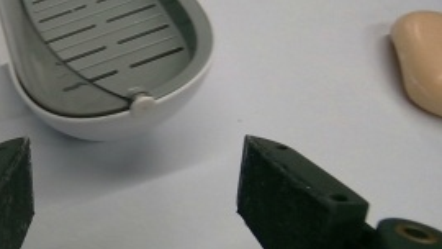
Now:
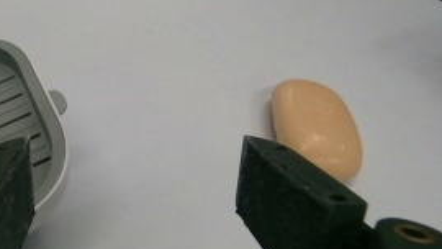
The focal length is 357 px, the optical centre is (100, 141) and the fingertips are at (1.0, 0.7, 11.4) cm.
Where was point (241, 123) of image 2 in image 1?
[356, 56]
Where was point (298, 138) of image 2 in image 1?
[433, 68]
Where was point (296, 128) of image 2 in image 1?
[428, 58]
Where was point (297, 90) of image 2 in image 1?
[425, 23]
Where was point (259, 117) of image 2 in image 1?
[376, 51]
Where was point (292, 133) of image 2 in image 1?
[424, 64]
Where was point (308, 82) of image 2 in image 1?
[438, 14]
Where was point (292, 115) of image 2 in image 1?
[421, 45]
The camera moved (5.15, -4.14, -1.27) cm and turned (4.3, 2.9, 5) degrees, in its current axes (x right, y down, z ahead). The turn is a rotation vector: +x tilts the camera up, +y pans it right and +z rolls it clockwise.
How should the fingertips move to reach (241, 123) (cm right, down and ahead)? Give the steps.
Match in image 1: (356, 56)
Lens distortion: small
With the camera's turn undone = (356, 56) rotated by (-4.3, -2.9, -5) degrees = (319, 66)
Disparity in x = 319 - 241 = 78 px
Pixels from centre = 319 - 100 = 219 px
Depth = (focal length * move right - pixels from centre * move ahead) / disparity = (357 * 5.15 - 219 * (-1.27)) / 78 = (1838.55 - (-278.13)) / 78 = 2116.68 / 78 = 27.1 cm
Right of the camera = (x - centre x) * depth / focal length = (241 - 100) * 27.1 / 357 = 10.7 cm
Down from the camera = (y - centre y) * depth / focal length = (123 - 141) * 27.1 / 357 = -1.4 cm
From the fingertips = (right, down, depth) - fingertips = (10.7, -1.4, 27.1) - (1.0, 0.7, 11.4) = (9.7, -2.1, 15.7) cm
Would the fingertips close on that exact spot? no
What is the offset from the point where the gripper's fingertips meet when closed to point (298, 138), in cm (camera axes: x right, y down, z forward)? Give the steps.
Match in image 1: (433, 68)
Lens distortion: small
With the camera's turn undone = (433, 68) rotated by (-4.3, -2.9, -5) degrees = (390, 72)
Disparity in x = 390 - 298 = 92 px
Pixels from centre = 390 - 100 = 290 px
Depth = (focal length * move right - pixels from centre * move ahead) / disparity = (357 * 5.15 - 290 * (-1.27)) / 92 = (1838.55 - (-368.3)) / 92 = 2206.85 / 92 = 24.0 cm
Right of the camera ≈ 13.5 cm
Down from the camera ≈ -0.2 cm
From the fingertips = (right, down, depth) - fingertips = (13.5, -0.2, 24.0) - (1.0, 0.7, 11.4) = (12.5, -0.9, 12.6) cm
Would the fingertips close on that exact spot? no
